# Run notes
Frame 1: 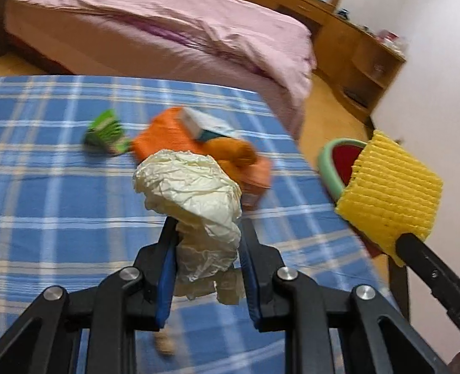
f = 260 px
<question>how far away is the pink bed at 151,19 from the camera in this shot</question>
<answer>85.5 cm</answer>
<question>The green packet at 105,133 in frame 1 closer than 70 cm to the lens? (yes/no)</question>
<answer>yes</answer>
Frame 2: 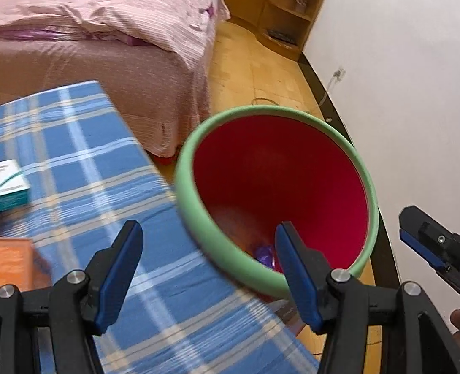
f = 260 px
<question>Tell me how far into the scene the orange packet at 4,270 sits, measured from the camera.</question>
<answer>11.4 cm</answer>
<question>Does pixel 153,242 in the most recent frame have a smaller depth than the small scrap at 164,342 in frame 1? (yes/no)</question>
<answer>no</answer>
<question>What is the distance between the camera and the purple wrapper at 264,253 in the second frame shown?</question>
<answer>46.8 cm</answer>
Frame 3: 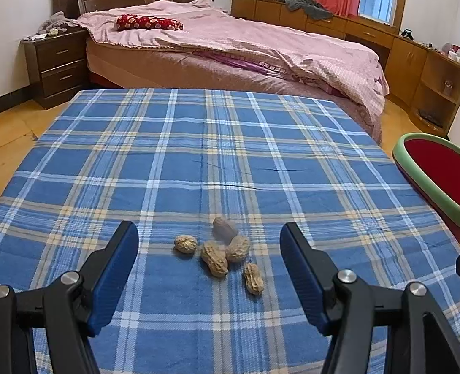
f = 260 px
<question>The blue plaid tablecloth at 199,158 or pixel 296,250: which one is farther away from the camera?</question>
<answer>the blue plaid tablecloth at 199,158</answer>
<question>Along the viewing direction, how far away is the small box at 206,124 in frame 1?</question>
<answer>31.1 cm</answer>
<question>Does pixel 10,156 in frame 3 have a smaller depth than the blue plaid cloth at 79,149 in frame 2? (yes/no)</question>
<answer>no</answer>
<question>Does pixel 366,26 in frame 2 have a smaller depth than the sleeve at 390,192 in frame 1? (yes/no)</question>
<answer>no</answer>
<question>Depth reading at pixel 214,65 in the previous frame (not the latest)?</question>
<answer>167.5 cm</answer>
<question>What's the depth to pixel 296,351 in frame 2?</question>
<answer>17.9 cm</answer>
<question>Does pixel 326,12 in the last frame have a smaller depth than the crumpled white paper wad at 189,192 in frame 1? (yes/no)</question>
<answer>no</answer>
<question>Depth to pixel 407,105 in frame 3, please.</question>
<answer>236.6 cm</answer>
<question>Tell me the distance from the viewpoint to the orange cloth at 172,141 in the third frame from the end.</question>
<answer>29.3 cm</answer>
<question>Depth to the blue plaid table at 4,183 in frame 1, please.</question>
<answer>19.9 cm</answer>
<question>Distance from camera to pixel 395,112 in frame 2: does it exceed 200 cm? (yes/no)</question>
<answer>no</answer>
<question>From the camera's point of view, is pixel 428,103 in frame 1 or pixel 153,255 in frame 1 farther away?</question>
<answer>pixel 428,103 in frame 1</answer>
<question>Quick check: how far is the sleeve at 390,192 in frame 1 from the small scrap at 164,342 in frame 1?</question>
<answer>20.0 cm</answer>
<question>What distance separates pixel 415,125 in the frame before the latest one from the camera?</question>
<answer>85.4 cm</answer>
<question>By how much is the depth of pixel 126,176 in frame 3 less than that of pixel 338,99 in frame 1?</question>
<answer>222.8 cm</answer>
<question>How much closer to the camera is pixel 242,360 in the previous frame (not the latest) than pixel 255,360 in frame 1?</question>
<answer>2.7 cm</answer>
